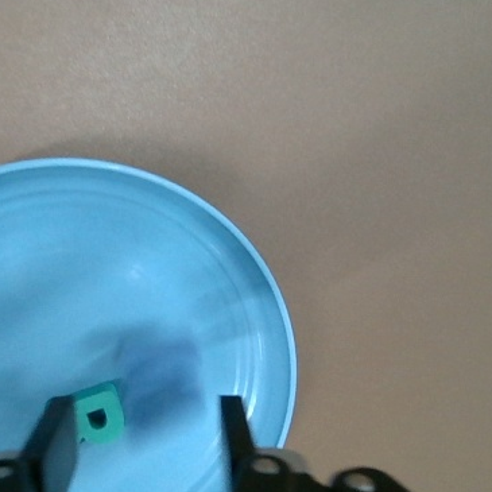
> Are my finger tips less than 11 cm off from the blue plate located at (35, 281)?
Yes
